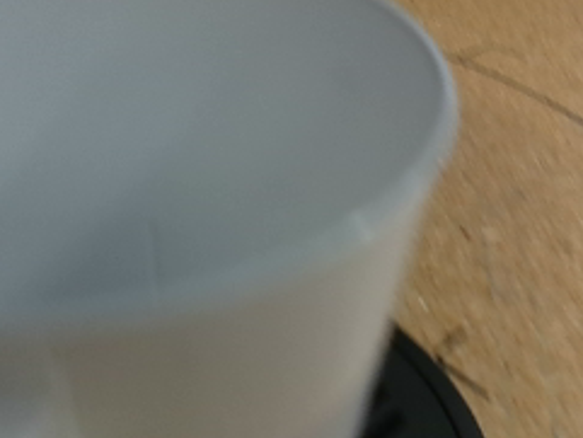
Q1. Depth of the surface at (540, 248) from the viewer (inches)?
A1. 8.9 inches

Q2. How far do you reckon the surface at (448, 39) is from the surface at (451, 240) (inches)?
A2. 5.6 inches

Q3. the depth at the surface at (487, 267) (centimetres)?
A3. 21.9 centimetres

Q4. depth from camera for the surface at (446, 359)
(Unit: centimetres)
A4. 19.0 centimetres

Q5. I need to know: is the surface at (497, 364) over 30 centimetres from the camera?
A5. No

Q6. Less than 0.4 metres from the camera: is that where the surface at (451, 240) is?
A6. Yes

